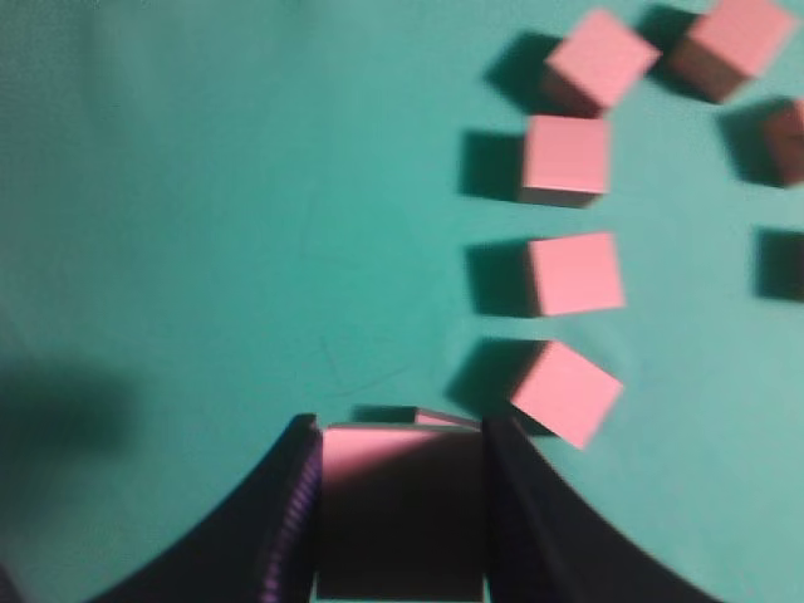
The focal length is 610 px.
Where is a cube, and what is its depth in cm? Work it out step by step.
Pixel: (568, 395)
Endpoints: (530, 370), (603, 417)
Size in the image = √((603 − 530)² + (417 − 370)²) = 87 px
Real size ≈ 3.2 cm
Distance from the camera = focal length × real size ÷ size in the image = 610 × 3.2 ÷ 87 = 22.4 cm
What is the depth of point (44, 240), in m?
0.287
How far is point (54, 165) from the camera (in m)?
0.291
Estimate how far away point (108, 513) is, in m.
0.269
